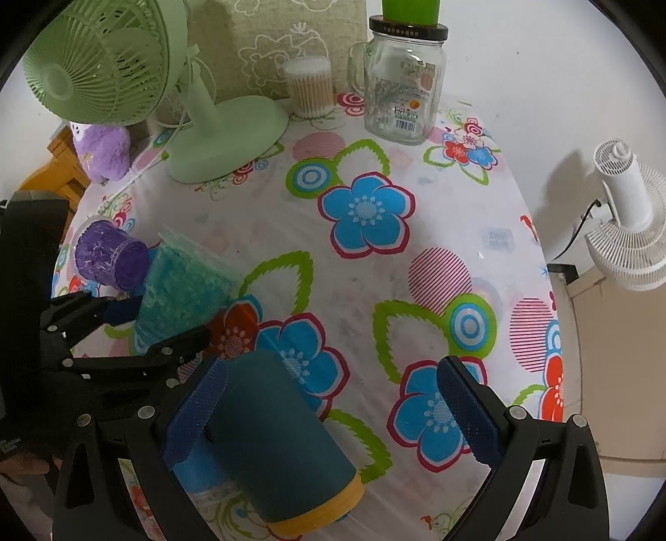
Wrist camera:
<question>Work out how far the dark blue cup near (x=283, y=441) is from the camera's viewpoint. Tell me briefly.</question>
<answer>The dark blue cup near (x=283, y=441) appears at a camera distance of 11.1 centimetres.</answer>
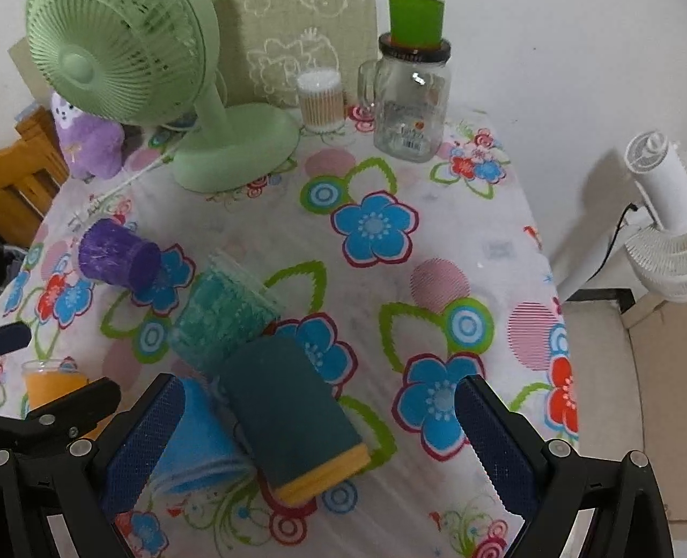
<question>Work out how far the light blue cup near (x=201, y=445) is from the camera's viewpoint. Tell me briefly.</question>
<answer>The light blue cup near (x=201, y=445) appears at a camera distance of 17.0 centimetres.</answer>
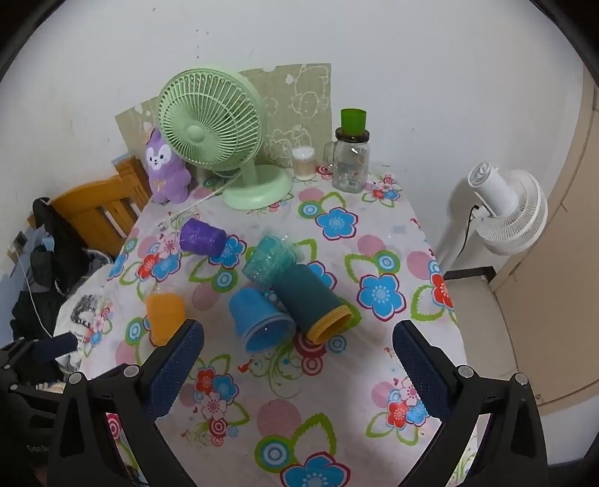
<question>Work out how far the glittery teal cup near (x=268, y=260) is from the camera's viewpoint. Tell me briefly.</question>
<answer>The glittery teal cup near (x=268, y=260) appears at a camera distance of 33.6 centimetres.</answer>
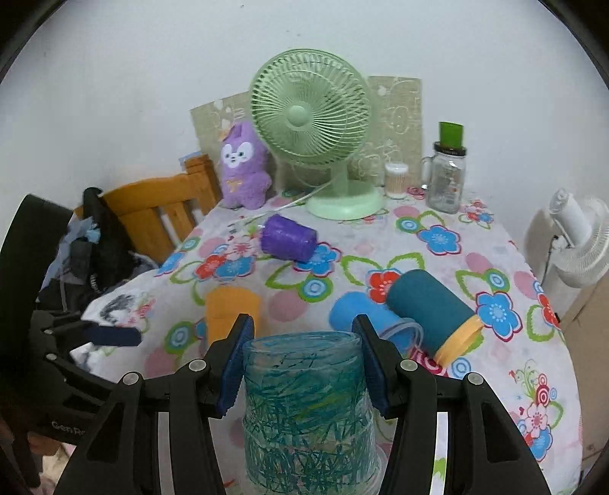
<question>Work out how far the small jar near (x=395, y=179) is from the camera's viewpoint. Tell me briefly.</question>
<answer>The small jar near (x=395, y=179) appears at a camera distance of 46.6 centimetres.</answer>
